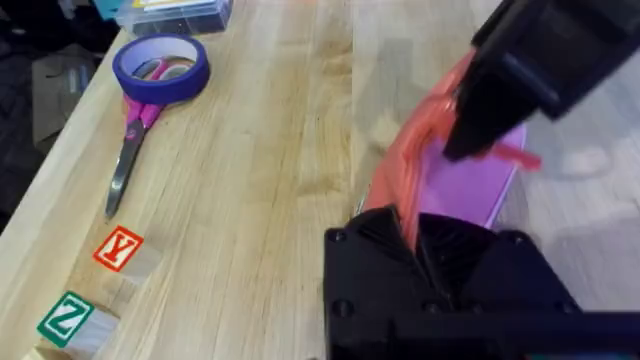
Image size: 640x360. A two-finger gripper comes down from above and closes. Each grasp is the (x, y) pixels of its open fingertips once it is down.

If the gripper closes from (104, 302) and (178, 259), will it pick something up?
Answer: No

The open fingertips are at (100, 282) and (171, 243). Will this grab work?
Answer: Yes

